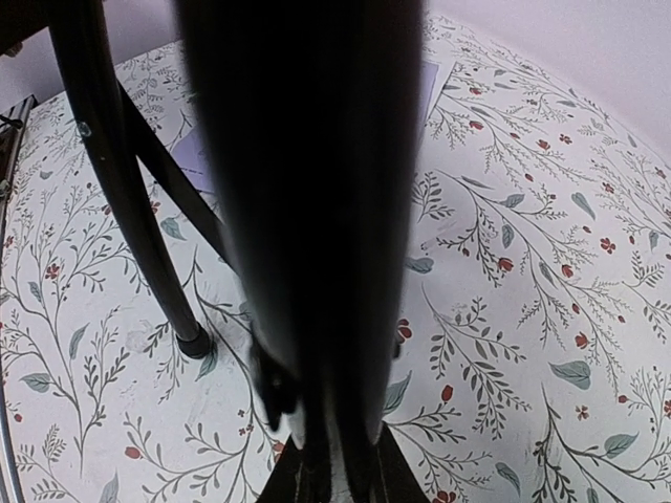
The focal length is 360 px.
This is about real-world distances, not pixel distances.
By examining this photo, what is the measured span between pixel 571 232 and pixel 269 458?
0.27 m

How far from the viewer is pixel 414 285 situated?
0.734 feet

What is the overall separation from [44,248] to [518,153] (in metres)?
0.44

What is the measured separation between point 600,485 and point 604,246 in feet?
0.61

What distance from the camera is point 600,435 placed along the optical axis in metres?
0.16

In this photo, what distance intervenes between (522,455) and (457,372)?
0.07 m

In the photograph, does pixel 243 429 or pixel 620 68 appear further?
pixel 620 68

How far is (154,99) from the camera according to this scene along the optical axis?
367mm

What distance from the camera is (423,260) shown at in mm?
235

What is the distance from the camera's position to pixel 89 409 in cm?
17.2

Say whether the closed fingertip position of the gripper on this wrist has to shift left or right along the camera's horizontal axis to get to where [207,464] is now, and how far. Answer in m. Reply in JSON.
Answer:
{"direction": "left", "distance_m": 0.072}

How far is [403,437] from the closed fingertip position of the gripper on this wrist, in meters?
0.10

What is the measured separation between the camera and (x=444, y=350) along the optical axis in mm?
199

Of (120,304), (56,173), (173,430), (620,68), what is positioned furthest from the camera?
(620,68)

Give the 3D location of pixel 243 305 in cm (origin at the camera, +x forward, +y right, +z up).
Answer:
(21.7, -5.8, -3.5)

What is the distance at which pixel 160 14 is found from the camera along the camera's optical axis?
1.581 feet

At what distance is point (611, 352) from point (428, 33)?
496 mm

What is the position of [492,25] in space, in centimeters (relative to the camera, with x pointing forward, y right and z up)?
(48.3, 26.2, 37.8)

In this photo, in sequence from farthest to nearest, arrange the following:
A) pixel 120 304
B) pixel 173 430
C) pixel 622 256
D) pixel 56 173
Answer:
pixel 56 173 → pixel 622 256 → pixel 120 304 → pixel 173 430

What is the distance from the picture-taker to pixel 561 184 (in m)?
0.28

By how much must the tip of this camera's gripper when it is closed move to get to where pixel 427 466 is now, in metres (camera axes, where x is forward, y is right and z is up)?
(0.068, 0.046, -0.063)

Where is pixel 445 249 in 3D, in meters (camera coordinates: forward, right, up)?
(0.240, 0.075, 0.000)

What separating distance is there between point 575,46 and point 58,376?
0.69 m

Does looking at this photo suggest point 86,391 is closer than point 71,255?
Yes

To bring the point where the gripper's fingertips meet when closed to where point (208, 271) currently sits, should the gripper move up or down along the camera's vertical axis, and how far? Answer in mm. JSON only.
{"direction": "up", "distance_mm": 37}

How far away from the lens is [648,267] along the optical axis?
0.23 meters

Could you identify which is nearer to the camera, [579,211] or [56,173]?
[579,211]
